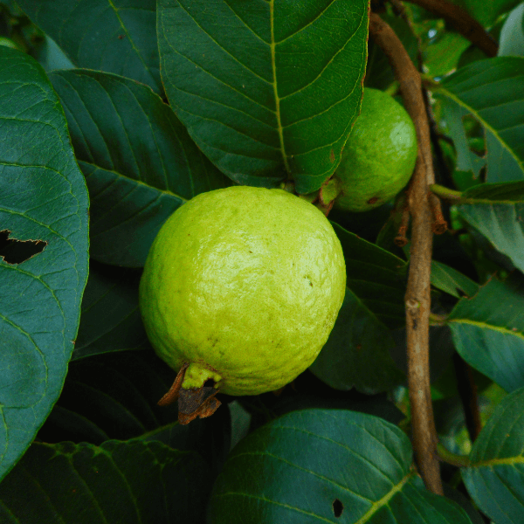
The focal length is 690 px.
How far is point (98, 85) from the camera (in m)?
0.24
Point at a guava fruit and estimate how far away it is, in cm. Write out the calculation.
Position in the image: (243, 289)
Opposite edges: (178, 385), (302, 200)
Span in pixels = sqrt((302 - 178)^2 + (385 - 200)^2) = 223 px
Physical span ≈ 6.7 cm
Distance from the camera = focal length * physical span / span in pixels = 690 * 6.7 / 223 = 20.7 cm
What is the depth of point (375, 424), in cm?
24.2
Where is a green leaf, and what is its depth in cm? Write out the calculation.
Position in the image: (129, 161)
Opposite edges: (101, 73), (143, 264)
Span in pixels = sqrt((143 - 101)^2 + (264 - 73)^2) = 196 px
Physical span ≈ 6.9 cm
Distance from the camera = focal length * physical span / span in pixels = 690 * 6.9 / 196 = 24.3 cm
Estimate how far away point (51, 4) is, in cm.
26.8
